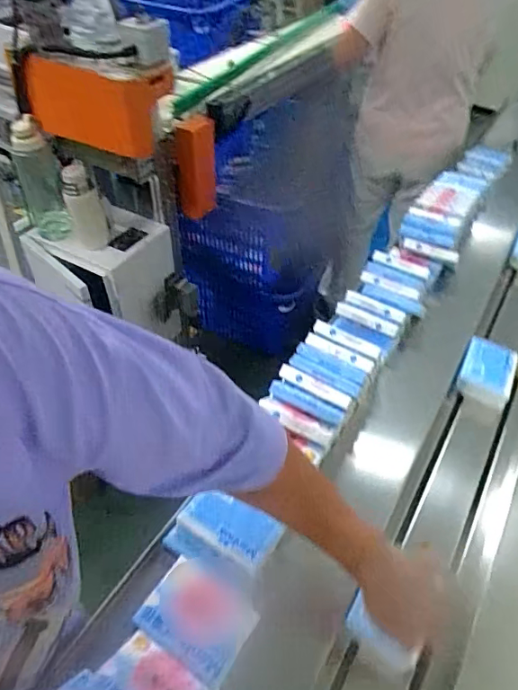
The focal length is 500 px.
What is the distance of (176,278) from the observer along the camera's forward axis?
141.1 centimetres

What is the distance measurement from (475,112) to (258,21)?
41.86 inches

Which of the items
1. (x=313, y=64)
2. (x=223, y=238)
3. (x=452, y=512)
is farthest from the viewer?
(x=313, y=64)

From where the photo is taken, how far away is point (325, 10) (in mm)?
2049

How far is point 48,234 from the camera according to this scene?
4.398 ft

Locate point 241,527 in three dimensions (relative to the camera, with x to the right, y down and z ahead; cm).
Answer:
(-2.1, 22.4, 61.1)

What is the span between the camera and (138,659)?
1.674 feet

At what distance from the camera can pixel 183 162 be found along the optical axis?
1.285 meters

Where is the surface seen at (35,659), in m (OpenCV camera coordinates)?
(-0.151, 0.213, 0.338)

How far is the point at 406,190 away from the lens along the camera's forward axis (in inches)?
66.39

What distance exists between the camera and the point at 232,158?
1855 millimetres

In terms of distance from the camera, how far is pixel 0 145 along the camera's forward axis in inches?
47.88

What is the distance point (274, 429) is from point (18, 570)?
0.738ft

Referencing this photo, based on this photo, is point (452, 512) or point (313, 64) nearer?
point (452, 512)

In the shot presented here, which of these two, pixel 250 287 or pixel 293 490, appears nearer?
pixel 293 490

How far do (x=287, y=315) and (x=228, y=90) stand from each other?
749 mm

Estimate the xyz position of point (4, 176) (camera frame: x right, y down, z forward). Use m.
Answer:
(-0.646, -0.429, 1.271)

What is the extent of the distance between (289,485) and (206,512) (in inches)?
7.03

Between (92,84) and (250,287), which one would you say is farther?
(250,287)

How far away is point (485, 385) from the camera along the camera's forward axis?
0.894 m

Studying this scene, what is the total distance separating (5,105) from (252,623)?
3.899 feet

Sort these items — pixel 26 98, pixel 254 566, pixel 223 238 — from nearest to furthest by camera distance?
pixel 254 566, pixel 26 98, pixel 223 238

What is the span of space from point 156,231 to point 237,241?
34.2cm
